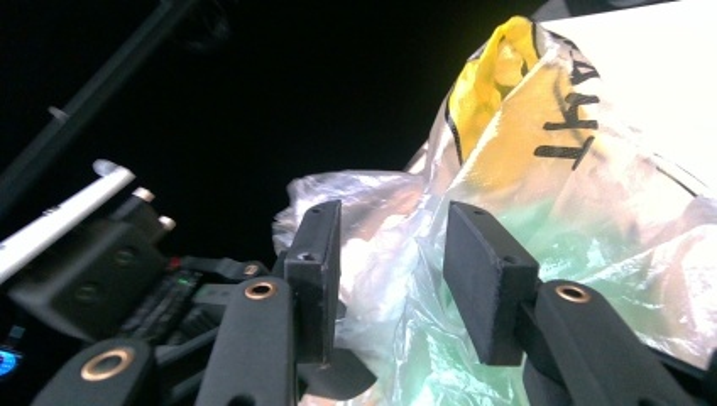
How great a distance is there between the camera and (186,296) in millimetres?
157

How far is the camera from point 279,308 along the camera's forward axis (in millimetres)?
64

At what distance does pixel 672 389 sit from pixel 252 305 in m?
0.063

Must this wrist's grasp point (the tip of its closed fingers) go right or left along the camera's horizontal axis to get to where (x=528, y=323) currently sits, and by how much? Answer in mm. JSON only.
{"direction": "right", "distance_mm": 23}

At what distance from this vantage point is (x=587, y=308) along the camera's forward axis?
6.1cm

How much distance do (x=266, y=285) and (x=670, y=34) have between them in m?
0.443

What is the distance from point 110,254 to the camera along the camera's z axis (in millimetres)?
153

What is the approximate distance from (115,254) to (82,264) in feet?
0.042

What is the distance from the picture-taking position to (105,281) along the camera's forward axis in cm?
15.0

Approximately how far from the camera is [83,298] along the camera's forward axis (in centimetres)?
14.3

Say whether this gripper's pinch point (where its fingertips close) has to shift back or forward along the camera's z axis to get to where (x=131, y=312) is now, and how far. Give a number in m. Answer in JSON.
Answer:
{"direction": "forward", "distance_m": 0.045}

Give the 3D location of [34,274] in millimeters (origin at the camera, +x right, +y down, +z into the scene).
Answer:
(-122, 27, 138)

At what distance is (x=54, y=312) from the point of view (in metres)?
0.134

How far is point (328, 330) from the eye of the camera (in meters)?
0.079

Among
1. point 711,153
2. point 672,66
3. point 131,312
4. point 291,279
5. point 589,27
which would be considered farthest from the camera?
point 589,27

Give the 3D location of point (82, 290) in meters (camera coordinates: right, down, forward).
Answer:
(-0.107, 0.034, 0.142)

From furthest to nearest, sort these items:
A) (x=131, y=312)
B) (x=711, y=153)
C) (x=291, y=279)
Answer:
(x=711, y=153) > (x=131, y=312) > (x=291, y=279)

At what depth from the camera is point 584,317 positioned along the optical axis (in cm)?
5.9

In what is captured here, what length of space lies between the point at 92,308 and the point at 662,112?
0.404 meters

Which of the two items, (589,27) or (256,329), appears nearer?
(256,329)

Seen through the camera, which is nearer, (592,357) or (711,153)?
(592,357)

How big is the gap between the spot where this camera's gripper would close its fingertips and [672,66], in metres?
0.359

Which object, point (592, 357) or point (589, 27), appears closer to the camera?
point (592, 357)

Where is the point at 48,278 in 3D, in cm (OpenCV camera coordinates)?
(-11.7, 2.9, 13.7)

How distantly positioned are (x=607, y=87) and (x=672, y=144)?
9.8 cm

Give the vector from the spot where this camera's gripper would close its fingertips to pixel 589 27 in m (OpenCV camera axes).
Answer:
(0.255, -0.206, 0.303)
